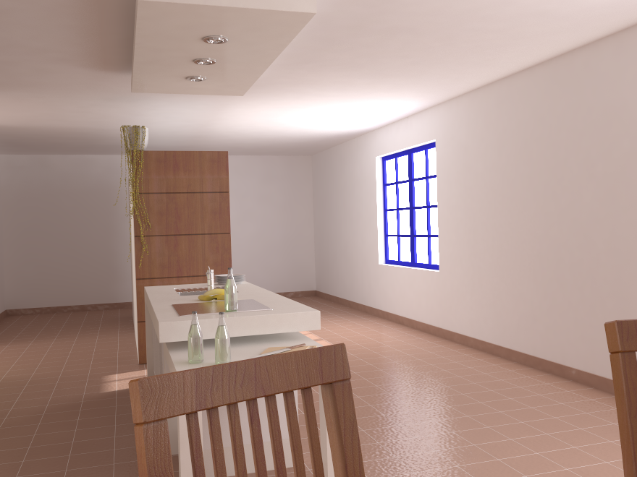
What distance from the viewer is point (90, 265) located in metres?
10.3

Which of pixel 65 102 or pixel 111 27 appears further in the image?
pixel 65 102

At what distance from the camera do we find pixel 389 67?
5129 millimetres

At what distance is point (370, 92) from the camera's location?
19.9 ft

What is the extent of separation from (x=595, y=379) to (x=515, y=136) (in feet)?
6.93

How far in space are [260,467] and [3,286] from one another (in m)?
10.1

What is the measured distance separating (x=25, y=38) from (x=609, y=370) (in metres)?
4.52

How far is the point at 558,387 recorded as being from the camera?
15.5 ft

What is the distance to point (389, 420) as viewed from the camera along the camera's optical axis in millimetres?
4046

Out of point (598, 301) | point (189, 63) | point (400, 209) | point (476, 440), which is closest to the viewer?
point (476, 440)

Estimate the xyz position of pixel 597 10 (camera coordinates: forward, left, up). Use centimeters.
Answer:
(385, -169, 138)

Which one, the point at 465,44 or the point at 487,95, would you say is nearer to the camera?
the point at 465,44

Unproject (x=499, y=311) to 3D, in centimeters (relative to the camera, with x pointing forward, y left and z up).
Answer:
(584, -165, -67)

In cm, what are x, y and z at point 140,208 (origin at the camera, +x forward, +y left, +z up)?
(601, 166, 28)

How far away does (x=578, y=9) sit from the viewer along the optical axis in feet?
12.6

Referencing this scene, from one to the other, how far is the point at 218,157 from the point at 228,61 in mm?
2028

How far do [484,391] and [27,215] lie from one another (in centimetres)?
802

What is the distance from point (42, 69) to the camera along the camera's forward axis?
488cm

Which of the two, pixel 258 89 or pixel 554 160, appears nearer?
pixel 554 160

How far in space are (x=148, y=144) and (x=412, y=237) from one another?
416 centimetres

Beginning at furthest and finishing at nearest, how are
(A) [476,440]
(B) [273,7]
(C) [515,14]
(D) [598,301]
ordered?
(D) [598,301]
(C) [515,14]
(A) [476,440]
(B) [273,7]

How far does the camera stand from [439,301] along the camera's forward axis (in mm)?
6958

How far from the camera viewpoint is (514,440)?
11.8ft
